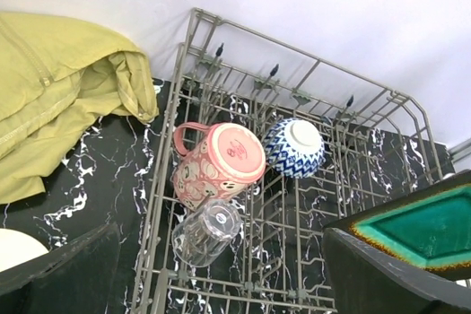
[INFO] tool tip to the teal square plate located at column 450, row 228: 0.370 m.
